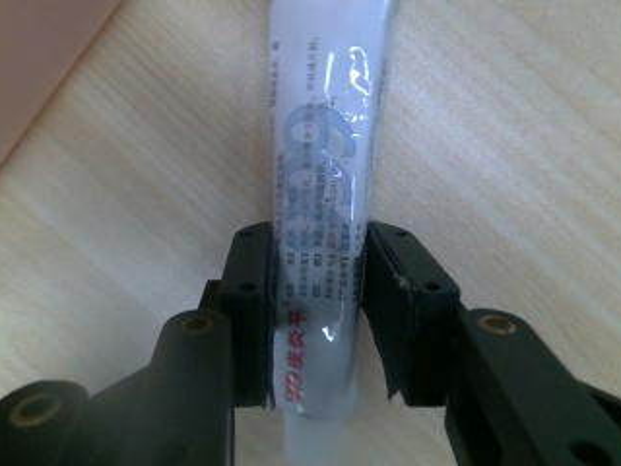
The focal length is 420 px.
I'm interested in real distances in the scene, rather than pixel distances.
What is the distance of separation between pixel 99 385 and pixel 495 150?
0.405 feet

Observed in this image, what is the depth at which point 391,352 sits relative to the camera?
0.264 ft

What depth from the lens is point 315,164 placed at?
0.271 feet

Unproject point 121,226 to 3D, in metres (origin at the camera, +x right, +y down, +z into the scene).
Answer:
(-0.049, -0.002, 0.107)

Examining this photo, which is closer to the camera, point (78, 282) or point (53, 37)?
point (53, 37)

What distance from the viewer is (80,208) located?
0.346 feet

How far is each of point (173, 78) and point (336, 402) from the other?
8.5 cm

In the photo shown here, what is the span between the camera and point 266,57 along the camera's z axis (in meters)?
0.096

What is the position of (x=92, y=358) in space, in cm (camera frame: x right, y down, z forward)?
(-6.2, 3.6, 11.6)

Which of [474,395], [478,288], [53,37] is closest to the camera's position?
[474,395]

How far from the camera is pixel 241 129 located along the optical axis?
101mm

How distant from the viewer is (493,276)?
0.109m

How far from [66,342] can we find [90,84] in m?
0.071

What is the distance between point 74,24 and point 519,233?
0.375ft

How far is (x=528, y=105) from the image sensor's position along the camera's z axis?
0.099 m

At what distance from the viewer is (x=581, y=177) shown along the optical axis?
103 millimetres

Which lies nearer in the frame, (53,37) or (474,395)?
(474,395)

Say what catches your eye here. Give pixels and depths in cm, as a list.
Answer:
- white tube (325, 146): 8.2 cm
